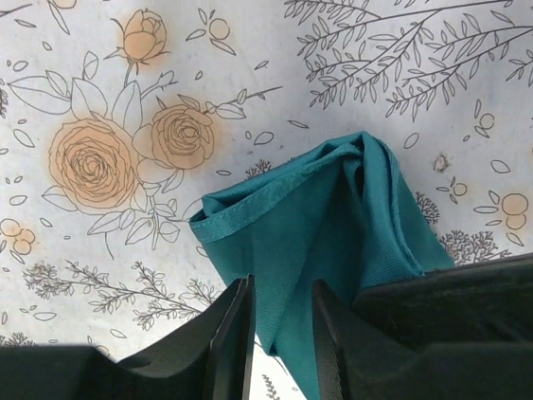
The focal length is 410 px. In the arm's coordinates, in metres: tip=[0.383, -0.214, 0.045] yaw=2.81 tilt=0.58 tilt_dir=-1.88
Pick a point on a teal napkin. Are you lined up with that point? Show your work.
Teal napkin: at (322, 220)
Going straight down, the gripper lands at: (281, 273)
Gap right in the picture ≈ 0.015 m
Gap up in the picture ≈ 0.021 m
Picture right, in the arm's axes = (cos(yaw), sin(yaw)) = (cos(2.81), sin(2.81)) = (-0.946, 0.326)
Picture up, in the arm's axes = (-sin(yaw), cos(yaw)) = (-0.326, -0.946)
Move = gap right · picture right + gap up · picture up = 0.015 · (-0.946, 0.326) + 0.021 · (-0.326, -0.946) = (-0.021, -0.015) m
Goal = tip + move = (0.383, -0.214) + (-0.021, -0.015) = (0.362, -0.229) m
Length of the move = √((-0.021)² + (-0.015)²) = 0.026 m
Lined up (within 0.02 m)? 0.026 ≥ 0.02, so no
